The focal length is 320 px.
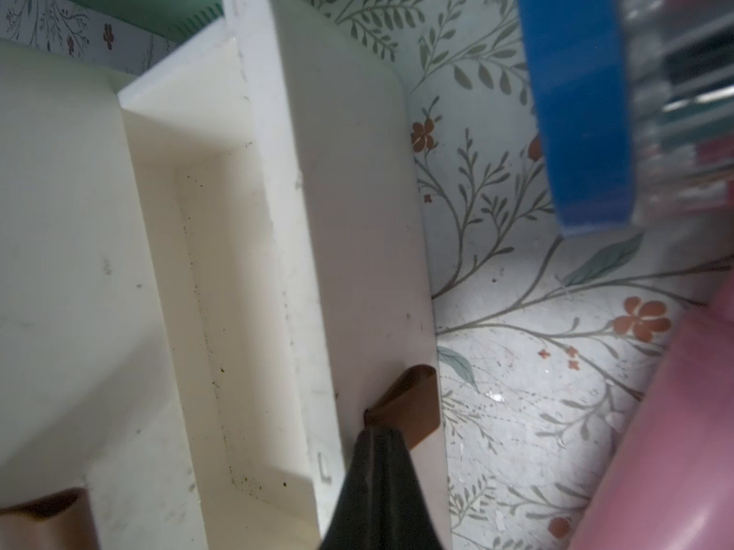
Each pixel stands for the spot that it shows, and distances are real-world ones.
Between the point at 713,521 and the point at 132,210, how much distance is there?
0.678ft

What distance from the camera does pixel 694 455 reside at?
0.284ft

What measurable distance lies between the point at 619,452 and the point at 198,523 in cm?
16.7

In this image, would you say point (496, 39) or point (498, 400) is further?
point (498, 400)

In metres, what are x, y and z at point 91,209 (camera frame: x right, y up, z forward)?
(-0.093, 0.021, 0.113)

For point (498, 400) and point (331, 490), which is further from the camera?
point (498, 400)

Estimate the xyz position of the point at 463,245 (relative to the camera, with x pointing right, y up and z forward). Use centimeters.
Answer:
(4.2, 1.2, 13.6)

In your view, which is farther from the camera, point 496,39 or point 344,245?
point 496,39

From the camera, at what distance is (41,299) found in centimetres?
10.3

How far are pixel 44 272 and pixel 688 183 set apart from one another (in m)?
0.177

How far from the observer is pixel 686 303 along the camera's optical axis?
0.328 ft

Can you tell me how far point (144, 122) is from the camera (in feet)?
0.437

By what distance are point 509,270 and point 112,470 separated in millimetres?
161

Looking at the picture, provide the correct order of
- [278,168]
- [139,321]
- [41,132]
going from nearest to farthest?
1. [278,168]
2. [41,132]
3. [139,321]

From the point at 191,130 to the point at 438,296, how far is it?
0.133 metres

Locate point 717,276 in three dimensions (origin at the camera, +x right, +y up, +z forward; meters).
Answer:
(0.112, 0.000, 0.095)

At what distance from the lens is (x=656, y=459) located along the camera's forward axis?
9.4 centimetres

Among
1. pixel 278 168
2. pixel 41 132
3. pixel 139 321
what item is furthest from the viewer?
pixel 139 321

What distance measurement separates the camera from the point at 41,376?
0.103 m

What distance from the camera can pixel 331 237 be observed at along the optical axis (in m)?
0.089

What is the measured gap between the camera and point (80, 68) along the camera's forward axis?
0.370 ft

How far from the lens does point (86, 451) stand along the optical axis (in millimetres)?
111

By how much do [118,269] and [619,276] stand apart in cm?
18.0
